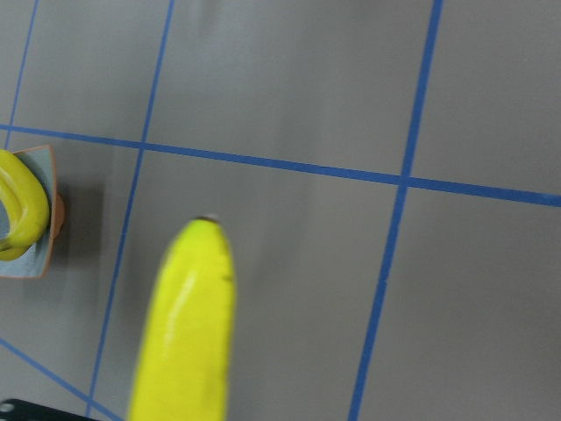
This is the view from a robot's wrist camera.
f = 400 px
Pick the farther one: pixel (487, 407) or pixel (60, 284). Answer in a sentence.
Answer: Seen from the camera, of pixel (487, 407) and pixel (60, 284) the further one is pixel (60, 284).
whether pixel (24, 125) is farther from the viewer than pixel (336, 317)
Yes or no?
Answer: yes
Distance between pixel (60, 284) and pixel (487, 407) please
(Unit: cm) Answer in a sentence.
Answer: Measured point to point, pixel (60, 284) and pixel (487, 407) are 65.3 centimetres apart.
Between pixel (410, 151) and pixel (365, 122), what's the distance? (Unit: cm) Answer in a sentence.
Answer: A string stretched from pixel (410, 151) to pixel (365, 122) would measure 6.1 centimetres.
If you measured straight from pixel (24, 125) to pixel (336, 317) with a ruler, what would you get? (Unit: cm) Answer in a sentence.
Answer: As the crow flies, pixel (24, 125) to pixel (336, 317) is 72.5 centimetres.
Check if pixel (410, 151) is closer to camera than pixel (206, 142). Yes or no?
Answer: yes
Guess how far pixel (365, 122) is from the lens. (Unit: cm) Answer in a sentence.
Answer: The range from the camera to pixel (365, 122) is 44.6 centimetres.
